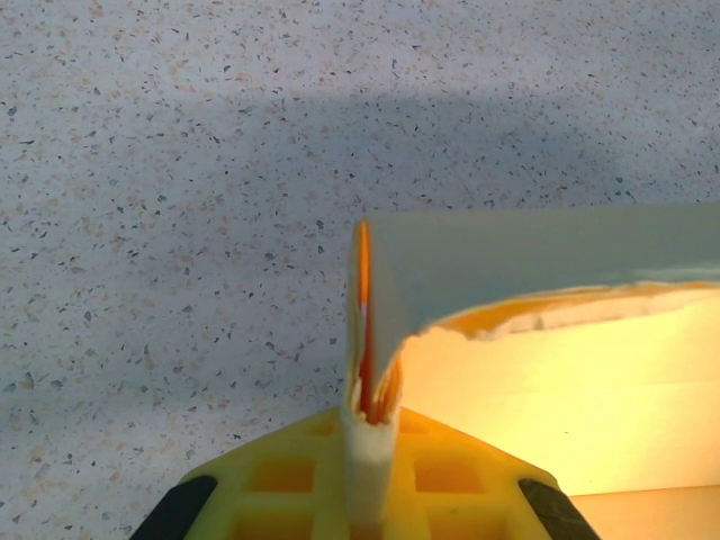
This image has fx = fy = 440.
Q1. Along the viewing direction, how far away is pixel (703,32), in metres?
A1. 0.295 m

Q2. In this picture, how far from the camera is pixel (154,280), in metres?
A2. 0.175 m

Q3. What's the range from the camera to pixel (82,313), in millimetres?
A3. 167 mm

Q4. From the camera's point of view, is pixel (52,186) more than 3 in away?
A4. Yes

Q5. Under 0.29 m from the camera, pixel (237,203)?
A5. Yes

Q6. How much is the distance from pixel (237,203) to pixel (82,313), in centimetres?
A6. 7.5 cm

